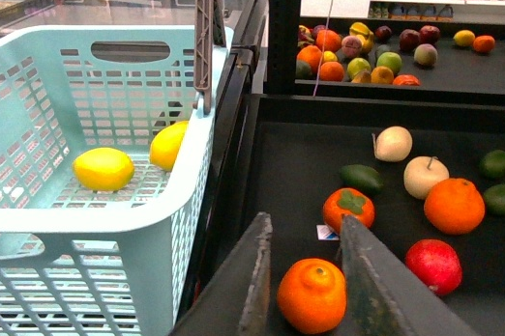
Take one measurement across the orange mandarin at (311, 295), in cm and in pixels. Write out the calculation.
True size ≈ 9.4 cm
Edge pixels: (311, 258), (311, 334)
Apparent size = 334 − 258 = 76 px
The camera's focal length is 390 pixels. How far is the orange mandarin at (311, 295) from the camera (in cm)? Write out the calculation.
Depth = focal length × true size / apparent size = 390 × 9.4 / 76 = 48.2 cm
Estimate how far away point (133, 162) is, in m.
0.513
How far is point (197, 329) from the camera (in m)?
0.061
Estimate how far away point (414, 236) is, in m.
0.666
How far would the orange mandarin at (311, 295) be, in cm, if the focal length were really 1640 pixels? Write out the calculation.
Depth = focal length × true size / apparent size = 1640 × 9.4 / 76 = 202.8 cm
